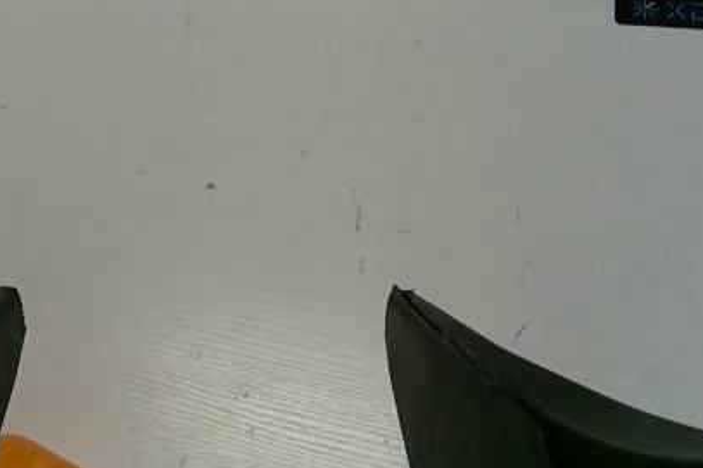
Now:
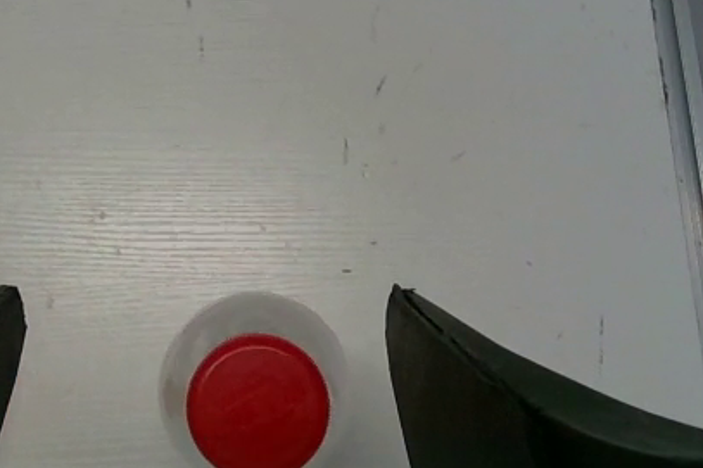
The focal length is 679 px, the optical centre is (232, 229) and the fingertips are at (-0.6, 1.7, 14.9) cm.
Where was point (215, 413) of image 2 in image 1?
out of view
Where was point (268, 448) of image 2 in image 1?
out of view
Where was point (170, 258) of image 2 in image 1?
[295, 447]
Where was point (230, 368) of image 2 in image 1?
out of view
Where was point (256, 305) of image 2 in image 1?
out of view
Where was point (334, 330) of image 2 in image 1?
out of view
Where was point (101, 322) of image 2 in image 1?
out of view
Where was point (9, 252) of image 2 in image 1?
[161, 409]
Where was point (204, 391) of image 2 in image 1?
out of view
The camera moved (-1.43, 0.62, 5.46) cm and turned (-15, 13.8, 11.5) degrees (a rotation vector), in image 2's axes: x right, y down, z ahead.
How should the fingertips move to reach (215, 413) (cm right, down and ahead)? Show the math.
Match in image 1: out of view, so can't triangulate
Depth by eye ≈ 14.5 cm
Right of the camera = (x - centre x) × depth / focal length = (215 - 232) × 14.5 / 679 = -0.4 cm
Down from the camera = (y - centre y) × depth / focal length = (413 - 229) × 14.5 / 679 = 3.9 cm
From the fingertips = (right, down, depth) - fingertips = (-0.4, 3.9, 14.5) - (-0.6, 1.7, 14.9) = (0.2, 2.2, -0.4) cm
Between the fingers? maybe
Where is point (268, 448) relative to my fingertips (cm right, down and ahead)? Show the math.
Match in image 1: out of view, so can't triangulate
Depth by eye ≈ 14.4 cm
Right of the camera = (x - centre x) × depth / focal length = (268 - 232) × 14.4 / 679 = 0.8 cm
Down from the camera = (y - centre y) × depth / focal length = (448 - 229) × 14.4 / 679 = 4.6 cm
From the fingertips = (right, down, depth) - fingertips = (0.8, 4.6, 14.4) - (-0.6, 1.7, 14.9) = (1.4, 2.9, -0.5) cm
Between the fingers? maybe
